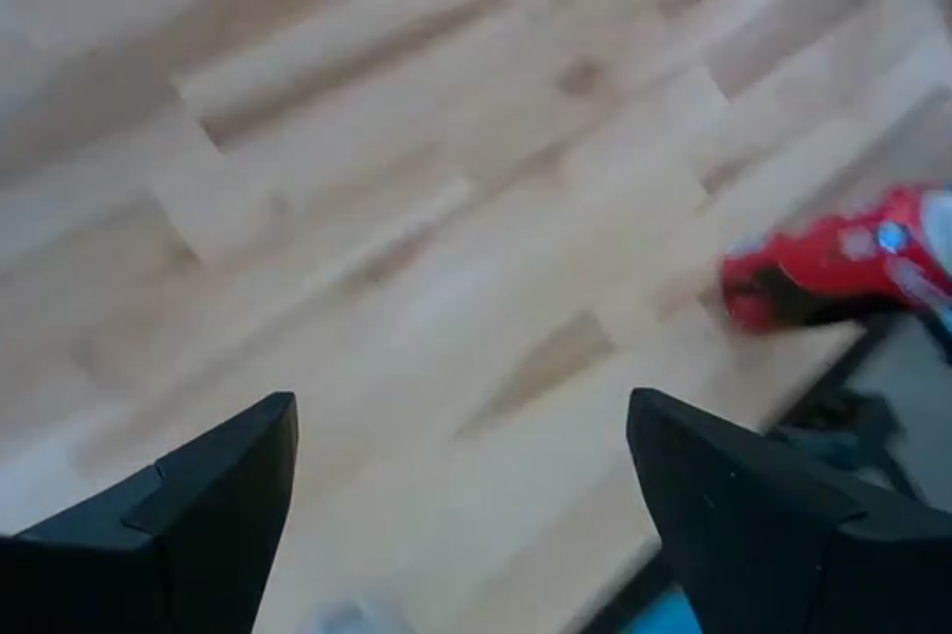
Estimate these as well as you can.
Figure out the distance from the fingertips to the red can.
roughly 27.3 cm
